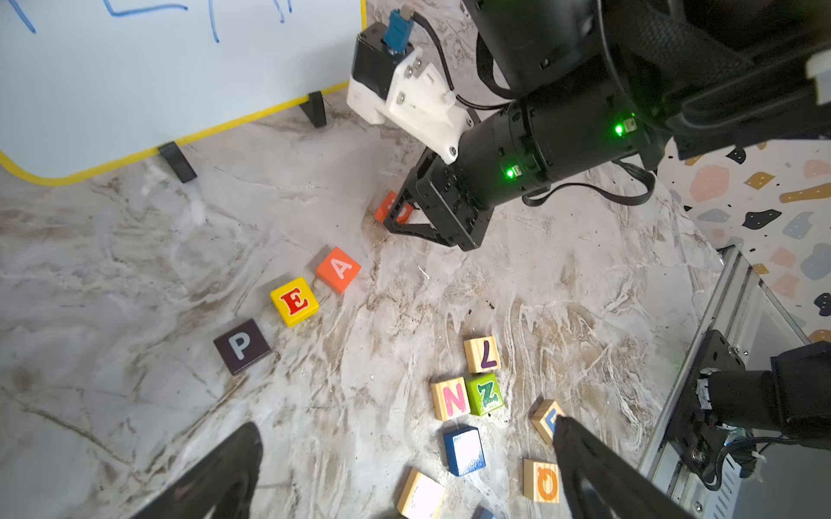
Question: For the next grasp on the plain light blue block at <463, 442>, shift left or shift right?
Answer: Right

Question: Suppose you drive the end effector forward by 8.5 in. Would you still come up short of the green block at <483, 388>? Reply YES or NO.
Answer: NO

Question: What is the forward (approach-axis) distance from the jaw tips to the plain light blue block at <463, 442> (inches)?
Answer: ~4.0 in

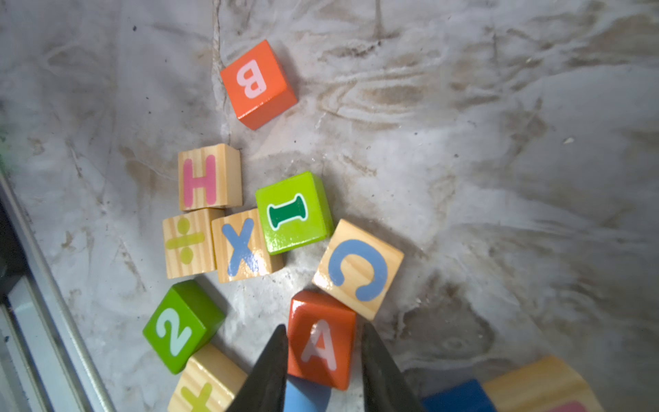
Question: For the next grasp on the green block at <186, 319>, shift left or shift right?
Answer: Left

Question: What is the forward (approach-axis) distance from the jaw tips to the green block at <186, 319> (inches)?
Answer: ~0.6 in

